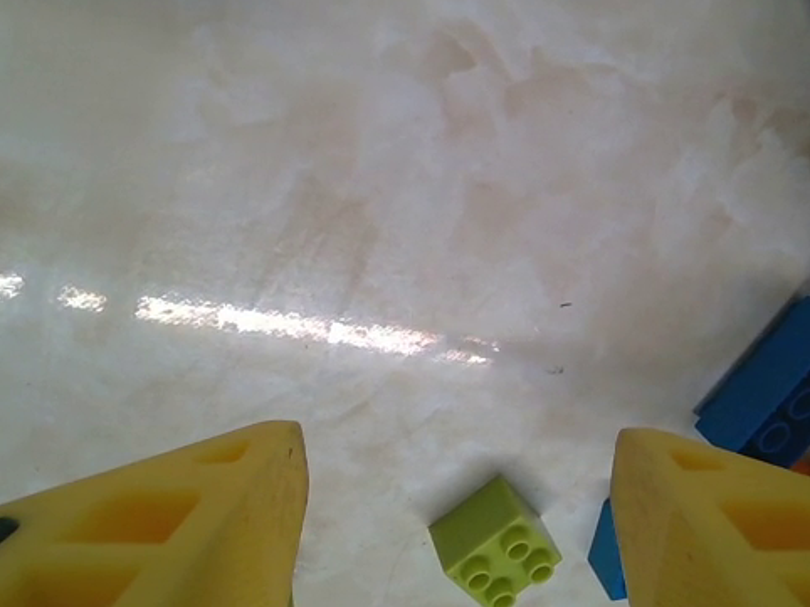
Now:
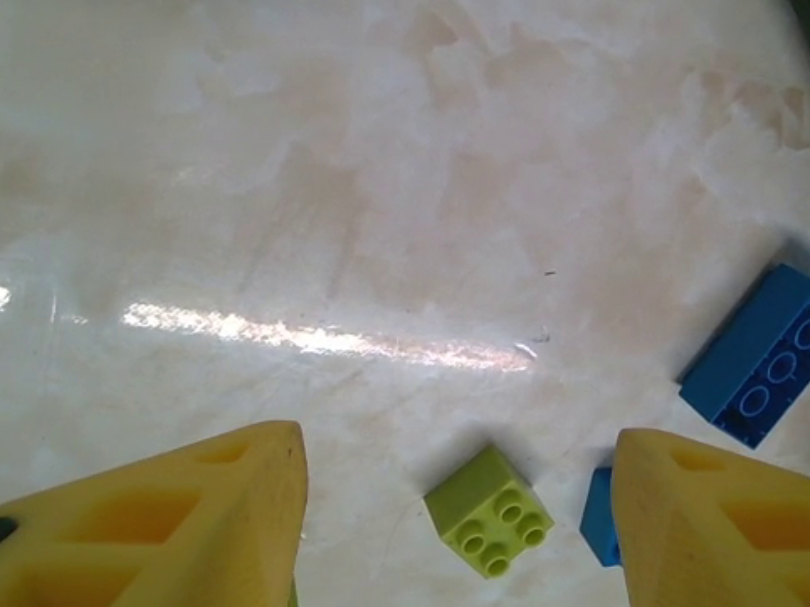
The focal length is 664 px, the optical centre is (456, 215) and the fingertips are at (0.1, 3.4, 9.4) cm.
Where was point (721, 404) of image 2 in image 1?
[741, 439]
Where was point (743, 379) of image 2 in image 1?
[764, 415]
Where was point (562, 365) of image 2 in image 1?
[575, 397]
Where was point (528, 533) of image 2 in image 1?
[535, 570]
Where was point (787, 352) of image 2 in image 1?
out of view
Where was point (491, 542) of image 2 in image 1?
[497, 577]
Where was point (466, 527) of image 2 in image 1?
[471, 562]
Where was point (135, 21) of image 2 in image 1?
[133, 45]
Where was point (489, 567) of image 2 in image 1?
[495, 602]
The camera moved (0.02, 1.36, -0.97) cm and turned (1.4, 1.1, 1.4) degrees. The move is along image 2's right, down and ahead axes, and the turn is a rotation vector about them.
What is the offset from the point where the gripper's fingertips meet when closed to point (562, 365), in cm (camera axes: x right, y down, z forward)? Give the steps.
Same point in image 1: (575, 397)
Lens distortion: small
Corrected for the turn = (575, 397) rotated by (-1.4, -1.1, -1.4) degrees = (567, 411)
Parallax in y = 411 − 365 = 46 px
Pixels from centre = 411 − 215 = 196 px
Depth = (focal length × move down − pixels from centre × move ahead) / parallax = (664 × 1.36 − 196 × (-0.97)) / 46 = (903.04 − (-190.12)) / 46 = 1093.16 / 46 = 23.8 cm
Right of the camera = (x − centre x) × depth / focal length = (562 − 456) × 23.8 / 664 = 3.8 cm
Down from the camera = (y − centre y) × depth / focal length = (365 − 215) × 23.8 / 664 = 5.4 cm
From the fingertips = (right, down, depth) − fingertips = (3.8, 5.4, 23.8) − (0.1, 3.4, 9.4) = (3.7, 2.0, 14.4) cm
Between the fingers? no
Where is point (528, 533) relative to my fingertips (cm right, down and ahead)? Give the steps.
Same point in image 1: (535, 570)
Lens distortion: small
Corrected for the turn = (535, 570) rotated by (-1.4, -1.1, -1.4) degrees = (532, 588)
Parallax in y = 588 − 533 = 55 px
Pixels from centre = 588 − 215 = 373 px
Depth = (focal length × move down − pixels from centre × move ahead) / parallax = (664 × 1.36 − 373 × (-0.97)) / 55 = (903.04 − (-361.81)) / 55 = 1264.85 / 55 = 23.0 cm
Right of the camera = (x − centre x) × depth / focal length = (528 − 456) × 23.0 / 664 = 2.5 cm
Down from the camera = (y − centre y) × depth / focal length = (533 − 215) × 23.0 / 664 = 11.0 cm
From the fingertips = (right, down, depth) − fingertips = (2.5, 11.0, 23.0) − (0.1, 3.4, 9.4) = (2.4, 7.6, 13.6) cm
Between the fingers? no
